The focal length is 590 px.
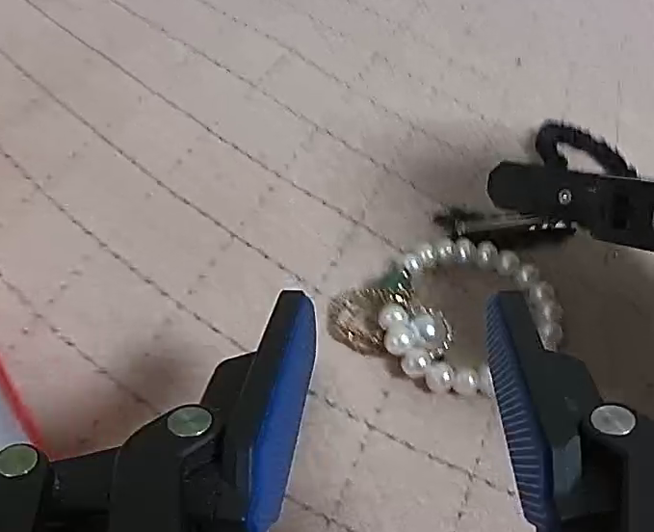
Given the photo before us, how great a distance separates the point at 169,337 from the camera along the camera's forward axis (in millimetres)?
184

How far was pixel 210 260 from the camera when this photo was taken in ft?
0.666

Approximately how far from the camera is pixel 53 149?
211 millimetres

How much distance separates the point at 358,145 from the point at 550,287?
10.1 cm

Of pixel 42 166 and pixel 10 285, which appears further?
pixel 42 166

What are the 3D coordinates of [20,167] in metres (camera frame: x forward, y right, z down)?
(0.203, -0.117, -0.032)

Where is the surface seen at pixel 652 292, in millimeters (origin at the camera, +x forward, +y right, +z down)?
(240, 145, 17)

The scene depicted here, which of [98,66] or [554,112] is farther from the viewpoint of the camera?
[554,112]

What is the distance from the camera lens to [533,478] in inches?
3.15

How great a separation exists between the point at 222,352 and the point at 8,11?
205 mm

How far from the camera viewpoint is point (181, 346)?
183mm

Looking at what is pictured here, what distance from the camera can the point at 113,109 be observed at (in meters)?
0.229

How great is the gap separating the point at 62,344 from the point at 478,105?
22.3cm

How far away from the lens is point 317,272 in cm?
21.0

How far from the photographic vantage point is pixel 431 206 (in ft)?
0.787

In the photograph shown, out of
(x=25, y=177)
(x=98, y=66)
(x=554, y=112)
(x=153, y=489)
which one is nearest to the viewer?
(x=153, y=489)

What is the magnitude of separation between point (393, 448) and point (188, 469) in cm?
11.0

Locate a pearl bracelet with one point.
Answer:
(476, 272)
